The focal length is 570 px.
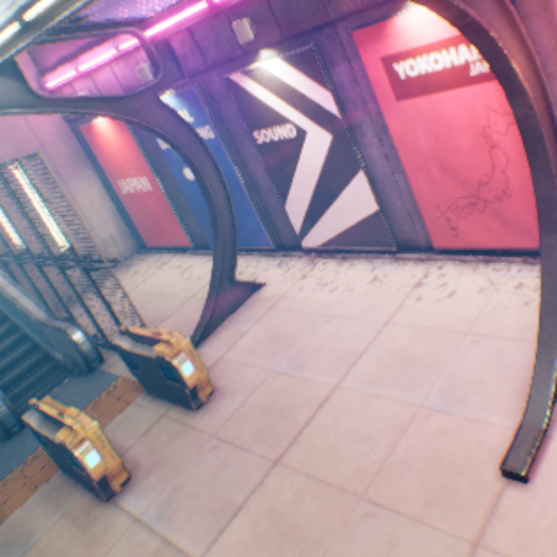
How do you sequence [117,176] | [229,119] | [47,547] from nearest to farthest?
[47,547], [229,119], [117,176]

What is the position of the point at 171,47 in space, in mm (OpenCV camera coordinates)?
(-2187, -4777, 11103)

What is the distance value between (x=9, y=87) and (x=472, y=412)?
8.68 meters

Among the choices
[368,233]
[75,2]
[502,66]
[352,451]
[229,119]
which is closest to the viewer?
[502,66]

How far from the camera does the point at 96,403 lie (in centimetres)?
1192

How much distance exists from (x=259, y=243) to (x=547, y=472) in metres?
9.18

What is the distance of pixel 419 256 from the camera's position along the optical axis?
11.0 m

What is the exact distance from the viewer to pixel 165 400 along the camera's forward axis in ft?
35.9

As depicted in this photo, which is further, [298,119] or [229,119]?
[229,119]

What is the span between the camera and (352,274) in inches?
466

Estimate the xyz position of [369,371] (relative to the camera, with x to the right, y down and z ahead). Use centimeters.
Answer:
(143, 136, 903)

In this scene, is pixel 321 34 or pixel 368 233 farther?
pixel 368 233

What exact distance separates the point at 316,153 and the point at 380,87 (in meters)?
2.27

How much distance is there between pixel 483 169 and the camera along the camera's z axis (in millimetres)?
8903

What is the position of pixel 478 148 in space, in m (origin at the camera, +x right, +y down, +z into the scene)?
(3.19, -2.11, 8.72)

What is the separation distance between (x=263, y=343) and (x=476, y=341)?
411 cm

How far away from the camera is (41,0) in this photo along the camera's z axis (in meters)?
7.07

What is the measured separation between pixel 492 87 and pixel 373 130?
2520 mm

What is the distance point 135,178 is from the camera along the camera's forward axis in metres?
16.5

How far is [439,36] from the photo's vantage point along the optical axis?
7942mm

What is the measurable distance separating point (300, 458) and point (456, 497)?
2.27m

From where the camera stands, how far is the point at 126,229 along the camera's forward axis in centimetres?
1905
